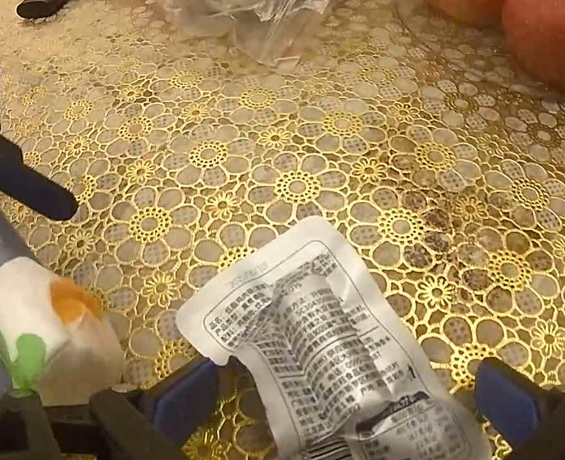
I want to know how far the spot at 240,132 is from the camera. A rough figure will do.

233 millimeters.

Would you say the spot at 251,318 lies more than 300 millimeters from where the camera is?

Nope.

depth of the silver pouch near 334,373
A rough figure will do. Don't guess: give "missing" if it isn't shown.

140 millimeters.

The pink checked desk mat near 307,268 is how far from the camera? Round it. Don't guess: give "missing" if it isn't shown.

missing

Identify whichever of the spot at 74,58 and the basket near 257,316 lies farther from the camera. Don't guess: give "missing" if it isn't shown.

missing

